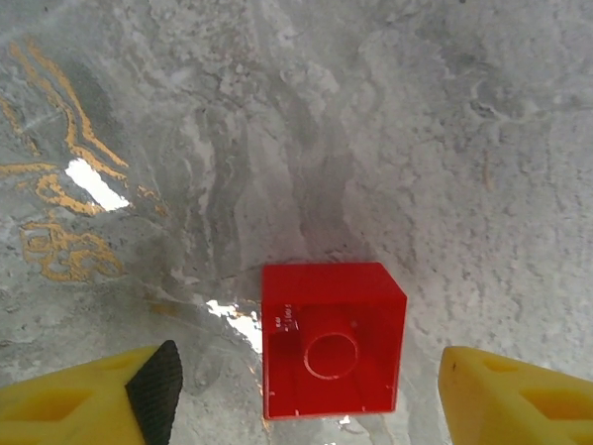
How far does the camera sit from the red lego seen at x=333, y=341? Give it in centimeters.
The camera is 8.6 cm from the red lego seen at x=333, y=341.
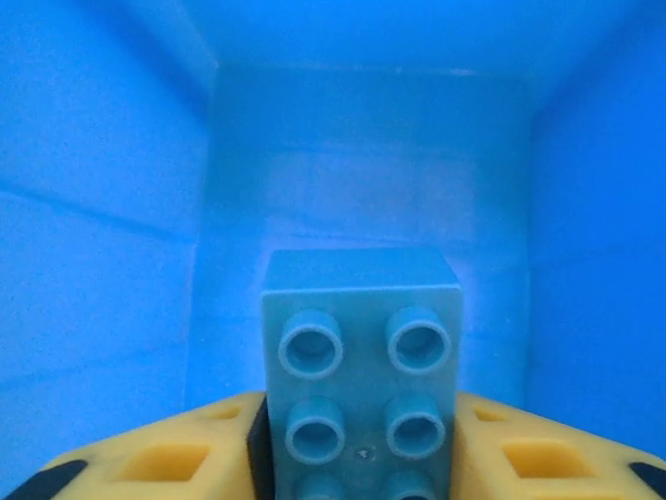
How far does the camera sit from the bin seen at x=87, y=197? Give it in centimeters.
The camera is 11.3 cm from the bin seen at x=87, y=197.
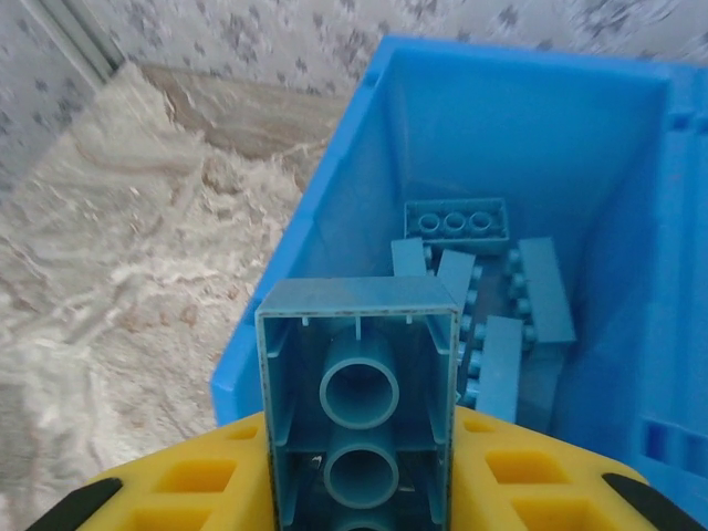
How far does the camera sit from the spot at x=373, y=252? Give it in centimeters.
The camera is 27.9 cm from the spot at x=373, y=252.
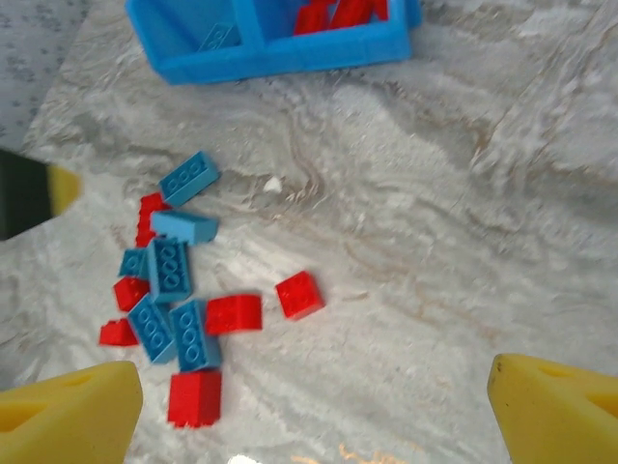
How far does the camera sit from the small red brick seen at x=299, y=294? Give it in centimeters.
The camera is 31.6 cm from the small red brick seen at x=299, y=294.
